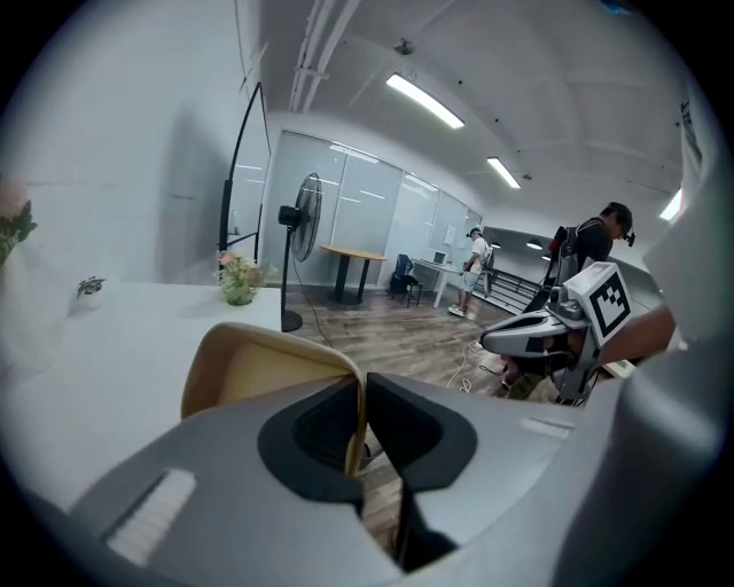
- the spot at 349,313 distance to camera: 221.7 cm
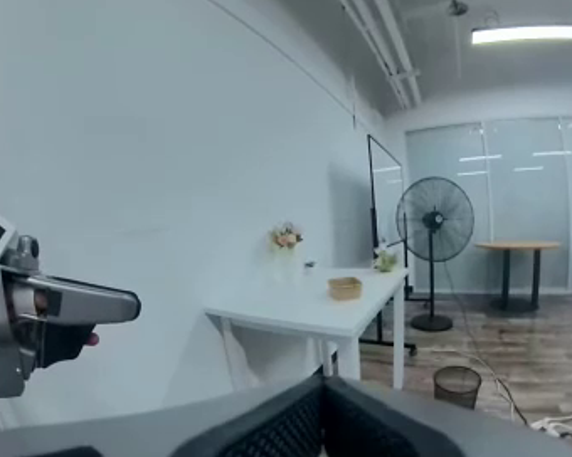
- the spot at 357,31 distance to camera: 259.6 cm
